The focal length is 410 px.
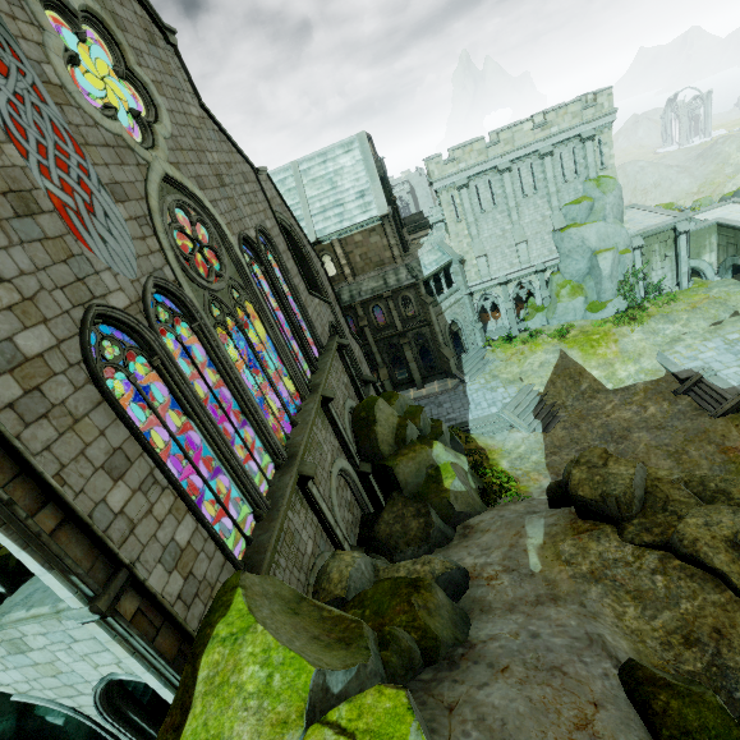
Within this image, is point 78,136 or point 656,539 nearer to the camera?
point 78,136

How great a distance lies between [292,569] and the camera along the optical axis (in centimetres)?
1200

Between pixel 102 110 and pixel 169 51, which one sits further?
pixel 169 51

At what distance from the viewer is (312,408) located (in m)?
16.5

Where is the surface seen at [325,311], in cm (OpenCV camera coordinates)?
(-263, -352, 2432)

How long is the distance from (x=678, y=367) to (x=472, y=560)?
71.9ft

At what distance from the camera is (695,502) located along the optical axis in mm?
12722

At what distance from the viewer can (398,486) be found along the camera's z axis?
19.5 m

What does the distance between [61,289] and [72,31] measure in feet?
26.0

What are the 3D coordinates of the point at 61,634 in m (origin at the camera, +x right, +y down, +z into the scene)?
(-5.72, 4.92, 7.81)

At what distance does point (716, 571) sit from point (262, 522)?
12272 mm

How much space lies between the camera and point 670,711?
700cm

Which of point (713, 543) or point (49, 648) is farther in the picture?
point (713, 543)

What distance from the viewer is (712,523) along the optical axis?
38.1 feet

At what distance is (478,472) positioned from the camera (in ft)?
79.0

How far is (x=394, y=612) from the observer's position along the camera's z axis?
30.7ft

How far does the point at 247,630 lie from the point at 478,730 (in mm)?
3921

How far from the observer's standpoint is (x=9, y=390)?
6.35 m

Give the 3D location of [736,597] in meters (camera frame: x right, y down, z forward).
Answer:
(9.36, 5.79, 10.31)

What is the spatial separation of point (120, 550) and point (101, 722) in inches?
213

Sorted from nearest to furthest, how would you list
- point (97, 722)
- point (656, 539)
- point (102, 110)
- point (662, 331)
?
1. point (97, 722)
2. point (102, 110)
3. point (656, 539)
4. point (662, 331)

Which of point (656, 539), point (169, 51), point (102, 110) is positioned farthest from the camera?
point (169, 51)

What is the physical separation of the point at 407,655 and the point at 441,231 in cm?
3626
